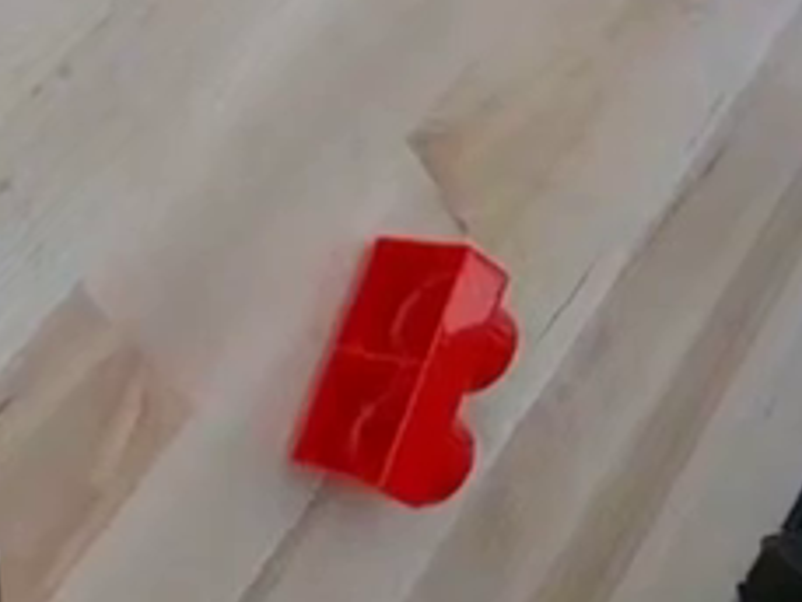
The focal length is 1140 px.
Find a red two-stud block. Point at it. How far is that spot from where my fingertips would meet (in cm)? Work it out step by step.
Where the fingertips would meet: at (367, 583), depth ~ 11.0 cm
Red two-stud block: at (429, 334), depth ~ 27.3 cm
Ahead = object depth - fingertip depth = 27.3 - 11.0 = 16.3 cm
Right of the fingertips ~ 3.0 cm
Down from the fingertips ~ -3.1 cm
Distance = sqrt(ahead**2 + right**2 + down**2) = sqrt(16.3**2 + 3.0**2 + (-3.1)**2) = 16.9 cm
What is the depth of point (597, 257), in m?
0.347
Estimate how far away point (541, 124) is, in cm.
32.6
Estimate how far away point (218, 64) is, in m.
0.264
